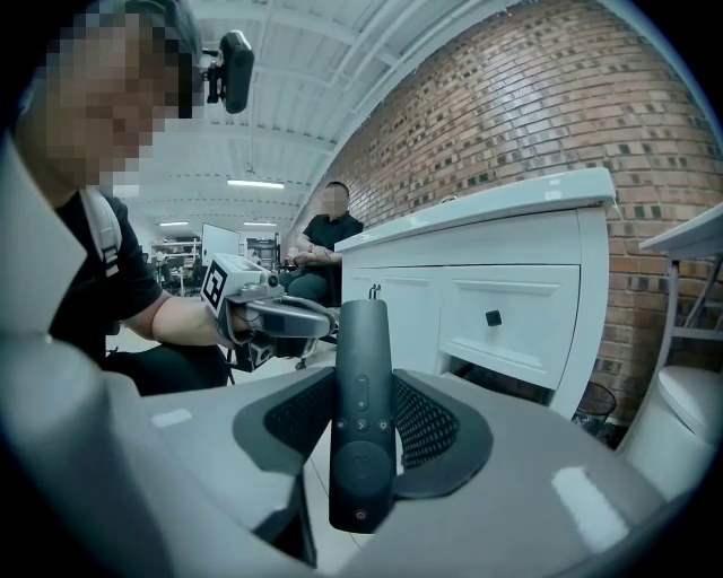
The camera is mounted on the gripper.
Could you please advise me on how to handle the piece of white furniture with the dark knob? Pull the dark knob gently and straight outwards, and avoid scratching the white finish.
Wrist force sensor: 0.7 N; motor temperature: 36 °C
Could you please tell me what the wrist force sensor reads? It reads 0.7 N.
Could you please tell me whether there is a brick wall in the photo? Yes, there is a brick wall on the right side of the photo.
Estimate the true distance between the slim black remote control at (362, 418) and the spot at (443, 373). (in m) About 0.5 m.
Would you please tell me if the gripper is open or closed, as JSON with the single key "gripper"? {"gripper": "closed"}
